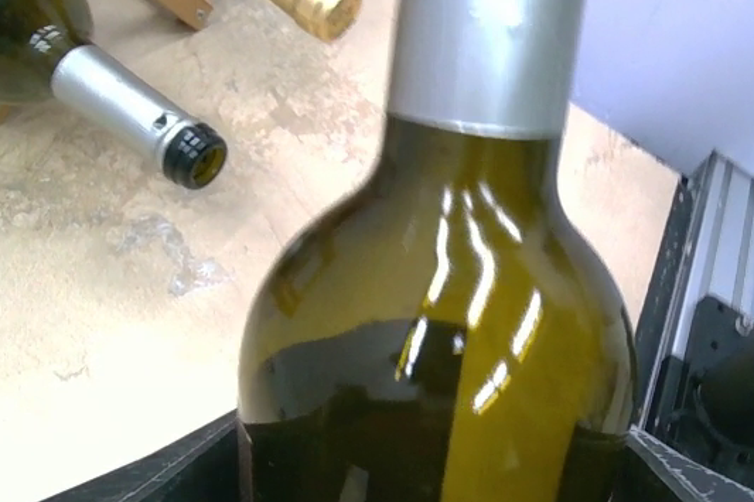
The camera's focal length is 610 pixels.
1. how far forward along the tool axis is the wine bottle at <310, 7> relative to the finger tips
194 millimeters.
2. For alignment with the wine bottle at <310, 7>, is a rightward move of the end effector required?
Nope.
